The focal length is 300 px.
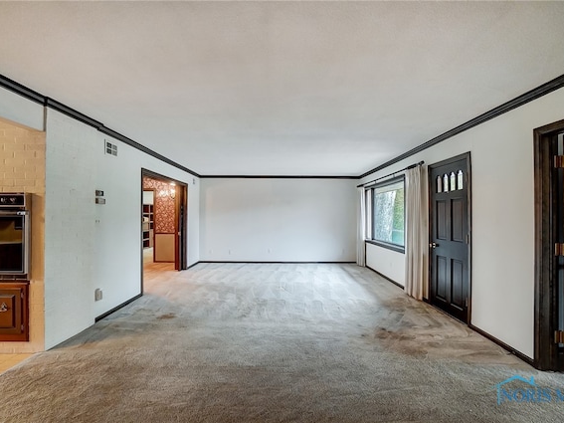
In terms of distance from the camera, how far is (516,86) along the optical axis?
262cm

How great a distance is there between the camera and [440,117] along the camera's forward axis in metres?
3.53

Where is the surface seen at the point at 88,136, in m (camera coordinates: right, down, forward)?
(-2.40, -0.92, 3.72)

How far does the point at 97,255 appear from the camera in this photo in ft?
13.0

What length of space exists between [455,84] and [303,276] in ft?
16.7

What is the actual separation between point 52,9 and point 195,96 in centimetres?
126

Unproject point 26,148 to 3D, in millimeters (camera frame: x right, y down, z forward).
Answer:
(-2608, -639, 3080)

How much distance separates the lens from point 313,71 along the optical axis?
2.37 m

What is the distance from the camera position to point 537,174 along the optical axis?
270 cm

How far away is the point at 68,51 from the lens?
6.98ft

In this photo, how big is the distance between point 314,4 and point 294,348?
9.67 ft

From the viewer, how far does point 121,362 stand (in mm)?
2820

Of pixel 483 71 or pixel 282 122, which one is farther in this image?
pixel 282 122

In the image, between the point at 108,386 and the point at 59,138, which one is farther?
the point at 59,138

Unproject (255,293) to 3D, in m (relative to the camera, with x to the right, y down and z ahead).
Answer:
(-0.48, 1.47, 5.39)

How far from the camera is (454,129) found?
3953 millimetres

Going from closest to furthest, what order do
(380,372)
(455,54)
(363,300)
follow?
(455,54) → (380,372) → (363,300)

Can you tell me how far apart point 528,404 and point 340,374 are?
1368mm

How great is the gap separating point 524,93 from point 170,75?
317 centimetres

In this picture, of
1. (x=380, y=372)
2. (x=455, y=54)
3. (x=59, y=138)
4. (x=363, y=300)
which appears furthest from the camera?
(x=363, y=300)

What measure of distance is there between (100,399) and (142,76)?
100 inches

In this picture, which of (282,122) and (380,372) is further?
(282,122)

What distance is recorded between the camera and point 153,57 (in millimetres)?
2175
